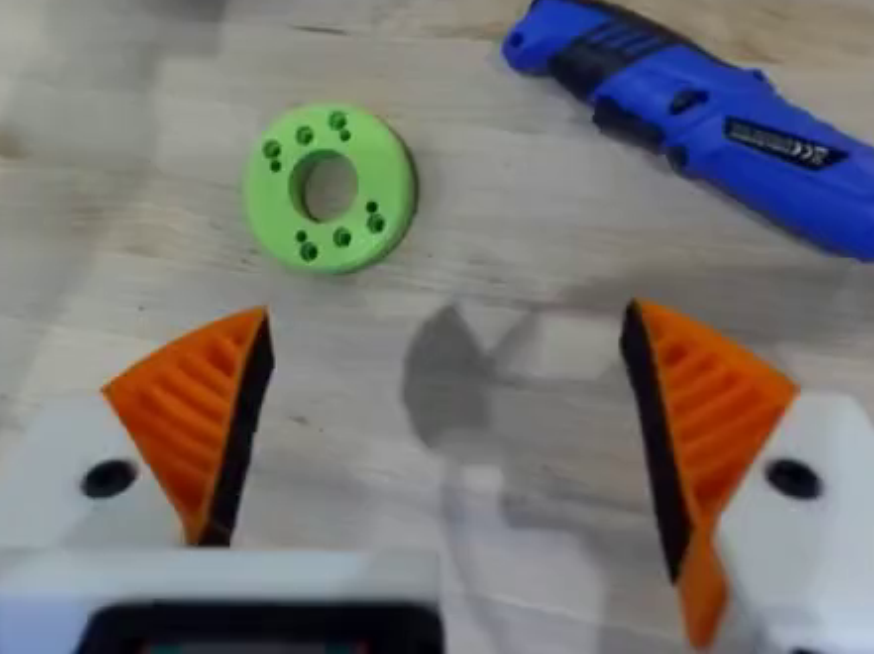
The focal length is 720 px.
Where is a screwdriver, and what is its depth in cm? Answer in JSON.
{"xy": [718, 123], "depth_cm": 32.0}
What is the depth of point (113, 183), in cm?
41.7
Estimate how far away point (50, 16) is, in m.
0.43
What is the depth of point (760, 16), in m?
0.36
